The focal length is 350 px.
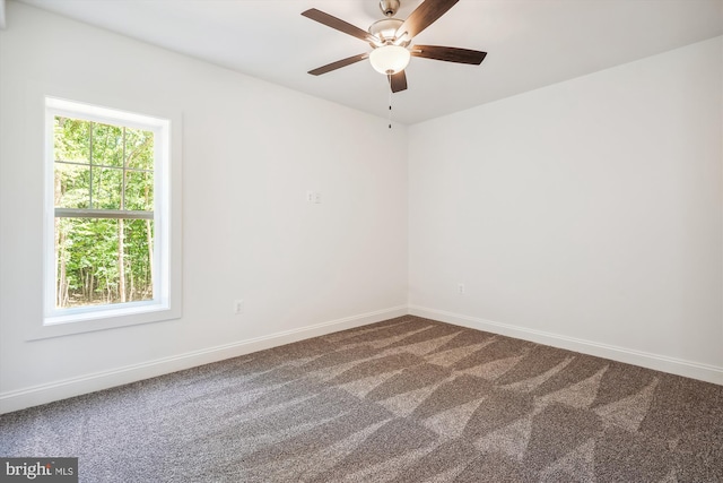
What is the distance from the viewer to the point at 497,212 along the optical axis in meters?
3.93

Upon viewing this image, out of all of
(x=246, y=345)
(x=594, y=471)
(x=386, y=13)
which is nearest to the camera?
(x=594, y=471)

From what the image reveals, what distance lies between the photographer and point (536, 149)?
11.8 feet

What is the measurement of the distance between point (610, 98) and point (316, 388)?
352 centimetres

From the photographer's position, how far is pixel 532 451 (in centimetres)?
183

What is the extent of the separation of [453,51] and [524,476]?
234 cm

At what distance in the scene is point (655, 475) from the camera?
1.66 metres

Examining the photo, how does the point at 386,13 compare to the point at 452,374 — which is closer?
the point at 386,13

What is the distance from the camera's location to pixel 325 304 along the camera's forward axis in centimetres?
392

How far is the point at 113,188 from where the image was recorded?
9.01ft

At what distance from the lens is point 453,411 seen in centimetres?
224

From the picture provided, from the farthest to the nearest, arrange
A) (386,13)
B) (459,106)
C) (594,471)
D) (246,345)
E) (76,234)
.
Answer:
(459,106) → (246,345) → (76,234) → (386,13) → (594,471)

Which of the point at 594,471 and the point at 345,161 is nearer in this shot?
the point at 594,471

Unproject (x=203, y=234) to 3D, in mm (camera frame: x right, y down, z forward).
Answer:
(-1374, -59, 3029)

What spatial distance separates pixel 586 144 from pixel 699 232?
3.71ft

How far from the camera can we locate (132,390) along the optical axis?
8.28 ft

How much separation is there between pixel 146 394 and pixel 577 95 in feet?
14.5

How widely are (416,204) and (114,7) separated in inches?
140

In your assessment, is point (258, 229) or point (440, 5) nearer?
point (440, 5)

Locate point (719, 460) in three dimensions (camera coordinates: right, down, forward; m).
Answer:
(1.80, 1.11, 1.75)

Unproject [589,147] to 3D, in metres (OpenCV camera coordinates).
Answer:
(2.12, -0.87, 3.24)

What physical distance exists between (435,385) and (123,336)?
2389 mm

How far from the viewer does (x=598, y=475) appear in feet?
5.42
